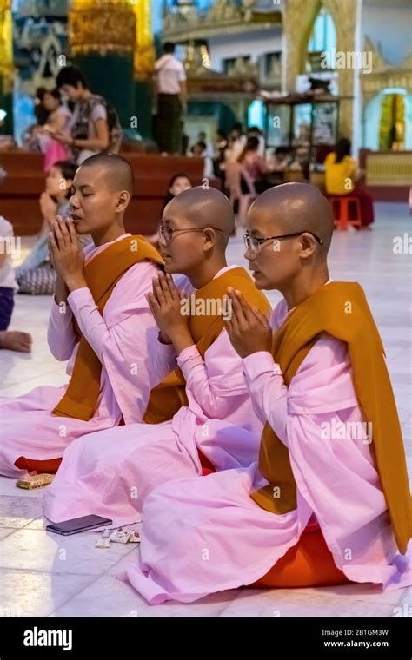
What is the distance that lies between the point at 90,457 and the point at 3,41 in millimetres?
13769

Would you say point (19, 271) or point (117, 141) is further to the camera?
point (117, 141)

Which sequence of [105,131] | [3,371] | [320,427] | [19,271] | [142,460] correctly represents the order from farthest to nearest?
1. [105,131]
2. [19,271]
3. [3,371]
4. [142,460]
5. [320,427]

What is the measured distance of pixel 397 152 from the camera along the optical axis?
27.8m

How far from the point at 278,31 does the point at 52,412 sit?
27.8 m

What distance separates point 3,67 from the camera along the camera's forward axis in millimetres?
16781

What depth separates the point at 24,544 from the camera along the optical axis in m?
3.80

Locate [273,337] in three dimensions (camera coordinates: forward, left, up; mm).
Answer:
(3508, -198, -22)

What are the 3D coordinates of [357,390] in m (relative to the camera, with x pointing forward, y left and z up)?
(3.28, -0.42, -0.17)

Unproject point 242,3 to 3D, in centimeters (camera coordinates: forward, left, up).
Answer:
(3167, -96, 870)

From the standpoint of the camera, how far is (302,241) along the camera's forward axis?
3367mm

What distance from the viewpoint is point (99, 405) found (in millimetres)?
4668

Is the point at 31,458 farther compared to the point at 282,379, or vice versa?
the point at 31,458

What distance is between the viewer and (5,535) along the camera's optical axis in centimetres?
390

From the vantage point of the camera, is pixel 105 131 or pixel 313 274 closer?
pixel 313 274

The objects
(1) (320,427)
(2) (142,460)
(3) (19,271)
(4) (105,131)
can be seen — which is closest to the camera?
(1) (320,427)

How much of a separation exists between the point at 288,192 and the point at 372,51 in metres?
25.9

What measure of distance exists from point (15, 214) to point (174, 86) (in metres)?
2.64

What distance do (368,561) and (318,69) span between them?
27.6 meters

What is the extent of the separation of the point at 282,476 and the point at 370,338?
490 mm

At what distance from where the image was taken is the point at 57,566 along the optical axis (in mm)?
3588

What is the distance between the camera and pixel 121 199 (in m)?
4.53

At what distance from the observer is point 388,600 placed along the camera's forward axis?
3324 millimetres
